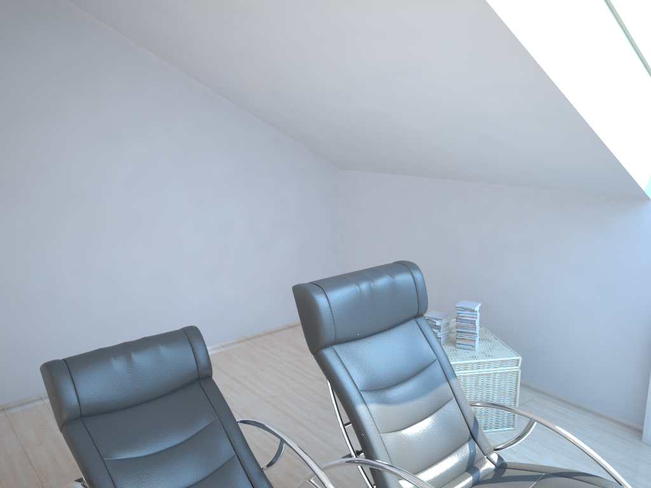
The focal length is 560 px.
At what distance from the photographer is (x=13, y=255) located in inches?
152

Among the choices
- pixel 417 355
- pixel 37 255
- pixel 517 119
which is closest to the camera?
pixel 417 355

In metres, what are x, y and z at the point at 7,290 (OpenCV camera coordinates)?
(-2.19, 0.32, 3.88)

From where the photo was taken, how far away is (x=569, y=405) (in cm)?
398

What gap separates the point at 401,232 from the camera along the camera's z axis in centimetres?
506

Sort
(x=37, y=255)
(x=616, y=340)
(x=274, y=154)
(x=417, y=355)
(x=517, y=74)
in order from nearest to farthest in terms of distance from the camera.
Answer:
(x=517, y=74) → (x=417, y=355) → (x=616, y=340) → (x=37, y=255) → (x=274, y=154)

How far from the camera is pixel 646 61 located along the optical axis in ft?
9.91

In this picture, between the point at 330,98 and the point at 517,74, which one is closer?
the point at 517,74

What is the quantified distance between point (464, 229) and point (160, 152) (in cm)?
248

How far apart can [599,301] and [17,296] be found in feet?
13.0

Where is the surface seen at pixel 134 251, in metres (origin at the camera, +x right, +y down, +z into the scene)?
(-1.49, 0.06, 4.41)

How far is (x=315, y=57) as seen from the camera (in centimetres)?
321

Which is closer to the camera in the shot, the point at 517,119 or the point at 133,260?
the point at 517,119

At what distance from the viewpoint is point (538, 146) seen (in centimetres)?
326

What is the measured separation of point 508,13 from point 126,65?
293 centimetres

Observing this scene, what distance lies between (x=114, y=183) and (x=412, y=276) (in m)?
2.49

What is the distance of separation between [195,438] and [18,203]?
2.28 metres

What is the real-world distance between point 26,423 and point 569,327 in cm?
378

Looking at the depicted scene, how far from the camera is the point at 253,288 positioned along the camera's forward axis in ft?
17.0

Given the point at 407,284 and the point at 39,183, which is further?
the point at 39,183

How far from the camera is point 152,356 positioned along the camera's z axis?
271 centimetres

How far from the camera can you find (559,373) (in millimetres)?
4046

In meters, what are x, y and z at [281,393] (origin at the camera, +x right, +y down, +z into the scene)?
(-0.33, 1.11, 4.19)
